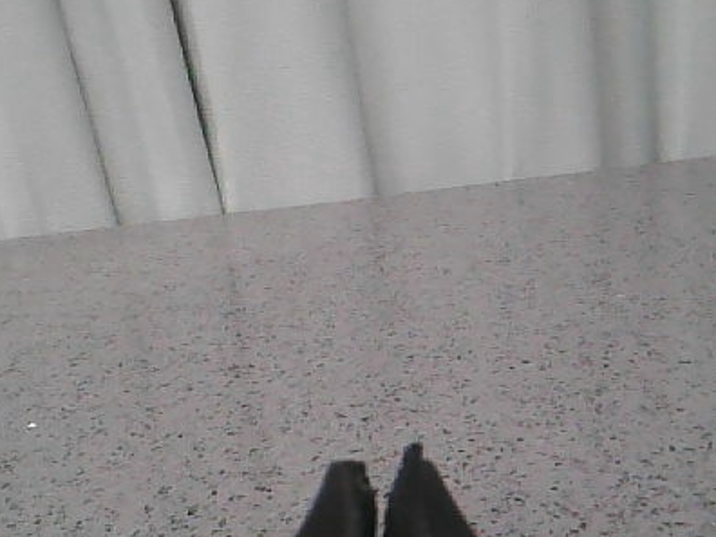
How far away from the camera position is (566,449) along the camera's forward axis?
29.8cm

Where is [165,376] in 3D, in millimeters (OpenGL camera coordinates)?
(-83, -47, -386)

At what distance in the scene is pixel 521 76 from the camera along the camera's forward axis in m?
0.567

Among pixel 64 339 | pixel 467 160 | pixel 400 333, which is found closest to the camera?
pixel 400 333

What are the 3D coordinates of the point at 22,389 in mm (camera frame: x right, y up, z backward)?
(-145, -52, -392)

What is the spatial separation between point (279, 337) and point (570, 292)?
0.138 meters

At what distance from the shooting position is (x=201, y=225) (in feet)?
1.920

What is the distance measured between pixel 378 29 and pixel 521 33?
3.77 inches

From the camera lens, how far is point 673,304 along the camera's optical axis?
0.392 meters

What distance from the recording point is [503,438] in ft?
1.014

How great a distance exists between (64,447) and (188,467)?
0.057 meters

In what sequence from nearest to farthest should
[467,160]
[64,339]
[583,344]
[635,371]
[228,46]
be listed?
[635,371] → [583,344] → [64,339] → [228,46] → [467,160]

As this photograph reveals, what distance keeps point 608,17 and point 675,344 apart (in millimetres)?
301

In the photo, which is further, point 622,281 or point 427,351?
point 622,281

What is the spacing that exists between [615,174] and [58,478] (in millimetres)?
405

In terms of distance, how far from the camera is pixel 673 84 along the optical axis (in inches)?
22.80

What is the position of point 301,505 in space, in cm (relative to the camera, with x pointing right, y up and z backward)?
(-1.8, -7.6, -28.7)

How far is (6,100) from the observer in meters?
0.567

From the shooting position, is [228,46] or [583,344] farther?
[228,46]

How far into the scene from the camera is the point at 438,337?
0.390 m

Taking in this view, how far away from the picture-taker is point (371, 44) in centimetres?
59.4

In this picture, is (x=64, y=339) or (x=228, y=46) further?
(x=228, y=46)

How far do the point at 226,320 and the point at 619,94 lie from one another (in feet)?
1.067
